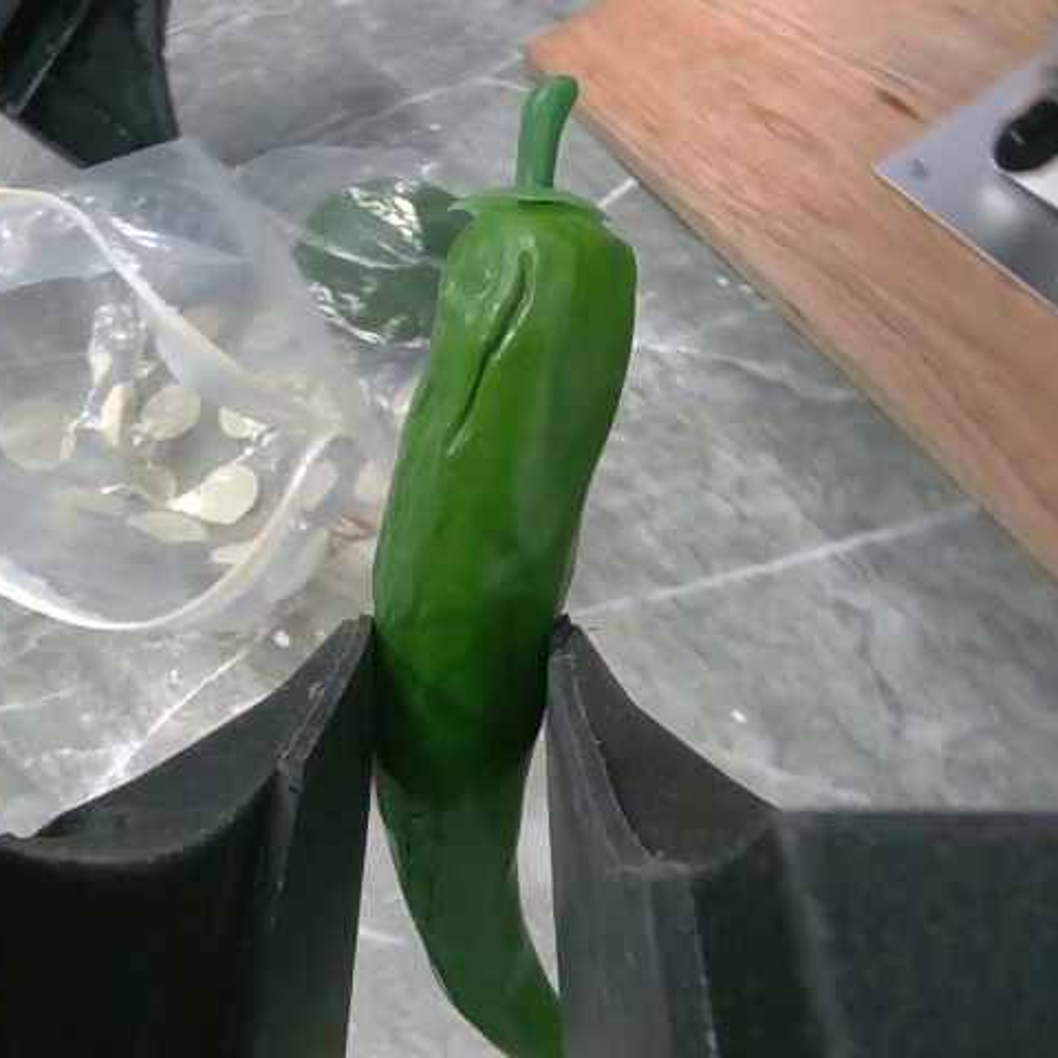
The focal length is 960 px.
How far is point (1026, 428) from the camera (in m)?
0.324
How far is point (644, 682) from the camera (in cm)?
33.0
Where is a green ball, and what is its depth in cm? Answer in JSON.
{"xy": [382, 230], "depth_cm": 37.1}
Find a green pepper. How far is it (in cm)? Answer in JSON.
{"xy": [538, 292], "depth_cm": 12.1}
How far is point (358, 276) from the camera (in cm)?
36.4
